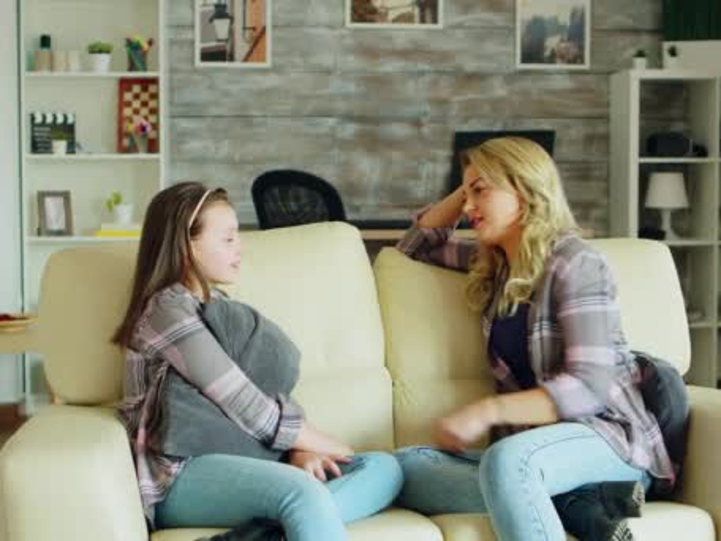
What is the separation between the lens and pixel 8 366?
19.3 feet

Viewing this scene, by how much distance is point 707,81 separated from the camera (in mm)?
6188

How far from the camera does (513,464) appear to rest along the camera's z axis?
8.11ft

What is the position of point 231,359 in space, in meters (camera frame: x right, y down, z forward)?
(-0.25, 0.17, 2.63)

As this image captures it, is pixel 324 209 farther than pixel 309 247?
Yes

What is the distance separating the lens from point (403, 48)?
20.7 ft

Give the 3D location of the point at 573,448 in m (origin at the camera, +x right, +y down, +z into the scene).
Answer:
(0.41, 0.35, 2.59)

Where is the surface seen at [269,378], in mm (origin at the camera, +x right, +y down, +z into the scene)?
(-183, 218, 2703)

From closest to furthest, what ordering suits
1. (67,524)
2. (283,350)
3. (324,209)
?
(67,524)
(283,350)
(324,209)

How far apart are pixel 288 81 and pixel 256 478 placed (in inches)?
159

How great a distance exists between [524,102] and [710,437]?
3.82m

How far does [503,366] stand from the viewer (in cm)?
285

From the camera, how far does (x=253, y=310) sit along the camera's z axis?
109 inches

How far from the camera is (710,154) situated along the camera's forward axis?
6.13 metres

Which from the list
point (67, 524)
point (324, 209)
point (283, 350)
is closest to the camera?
point (67, 524)

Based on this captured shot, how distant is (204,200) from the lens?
2719 mm

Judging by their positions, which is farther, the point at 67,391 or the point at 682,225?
the point at 682,225

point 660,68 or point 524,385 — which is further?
point 660,68

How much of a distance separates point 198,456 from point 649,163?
170 inches

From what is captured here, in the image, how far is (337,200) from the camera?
563cm

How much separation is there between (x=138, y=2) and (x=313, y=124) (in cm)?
97

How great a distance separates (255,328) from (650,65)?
4.14 meters

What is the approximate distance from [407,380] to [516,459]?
22.3 inches
